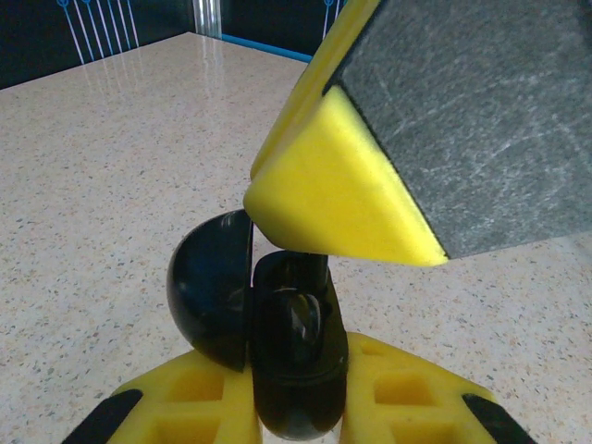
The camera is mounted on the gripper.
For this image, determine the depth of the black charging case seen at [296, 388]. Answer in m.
0.063 m
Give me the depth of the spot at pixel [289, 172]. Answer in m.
0.062 m
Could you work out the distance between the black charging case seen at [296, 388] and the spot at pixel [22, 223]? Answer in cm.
32.5 cm
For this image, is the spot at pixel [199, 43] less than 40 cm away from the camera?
no
